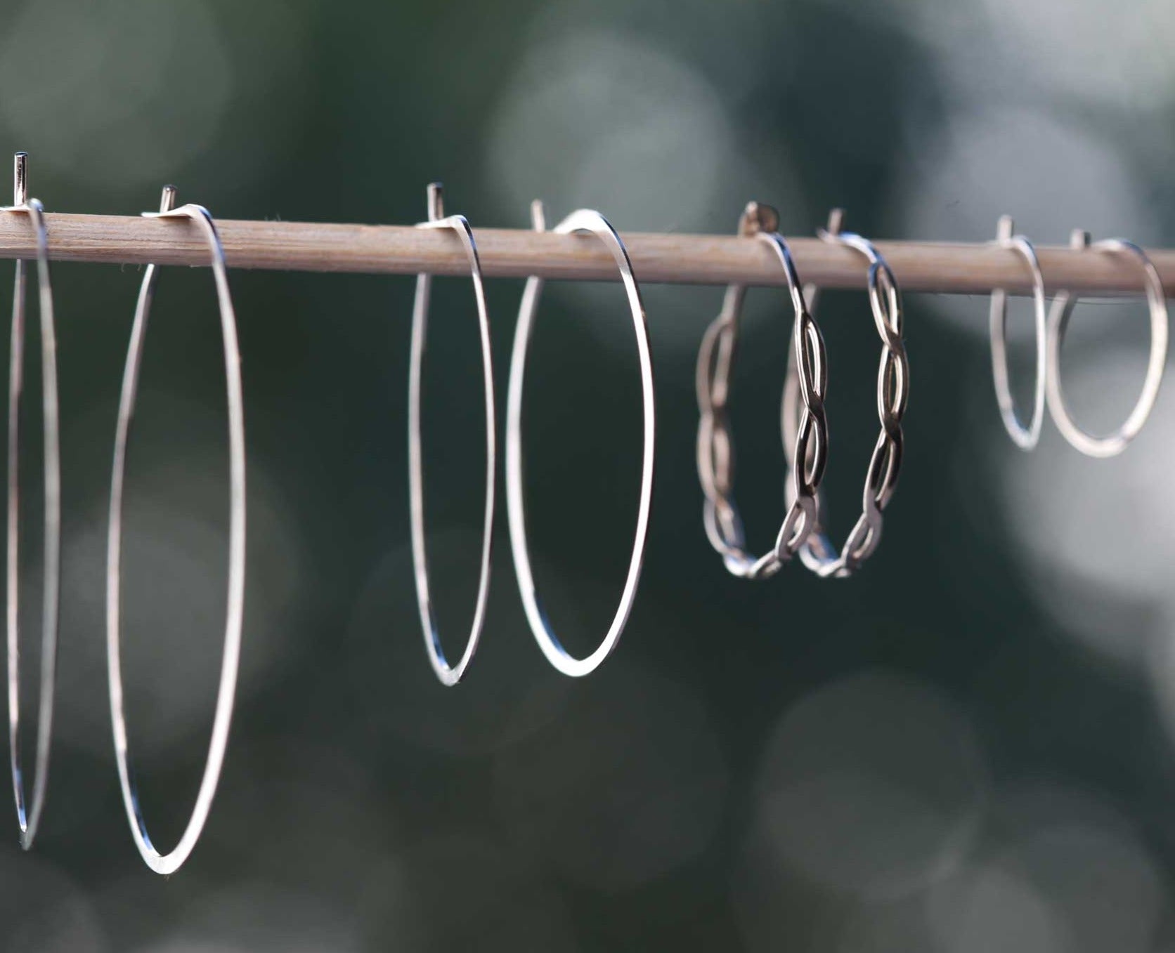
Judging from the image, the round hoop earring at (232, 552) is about 4.4 cm long.
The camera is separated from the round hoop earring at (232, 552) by 12.5 cm.
